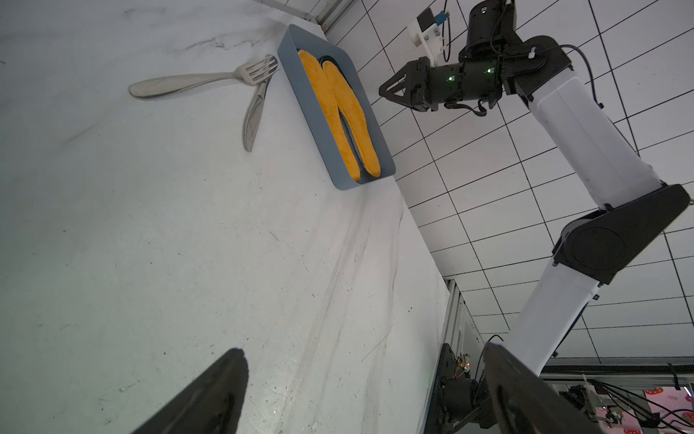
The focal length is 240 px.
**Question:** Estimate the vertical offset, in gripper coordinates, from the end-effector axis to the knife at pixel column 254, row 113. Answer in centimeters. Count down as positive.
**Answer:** -5.8

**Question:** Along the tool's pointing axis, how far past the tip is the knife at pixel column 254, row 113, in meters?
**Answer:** 0.290

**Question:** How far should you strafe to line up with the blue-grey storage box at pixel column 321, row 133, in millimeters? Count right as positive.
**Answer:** -59

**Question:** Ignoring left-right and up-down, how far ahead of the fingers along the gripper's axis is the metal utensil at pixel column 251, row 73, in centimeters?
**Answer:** 33.0

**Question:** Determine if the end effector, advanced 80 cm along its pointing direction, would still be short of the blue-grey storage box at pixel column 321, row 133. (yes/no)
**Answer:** no

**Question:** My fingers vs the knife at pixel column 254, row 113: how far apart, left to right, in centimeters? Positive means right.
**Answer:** -14.0

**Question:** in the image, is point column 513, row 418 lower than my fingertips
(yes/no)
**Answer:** yes

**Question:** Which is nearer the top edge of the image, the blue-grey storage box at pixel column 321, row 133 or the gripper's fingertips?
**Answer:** the blue-grey storage box at pixel column 321, row 133

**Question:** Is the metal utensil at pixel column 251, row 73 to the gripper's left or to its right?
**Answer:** left

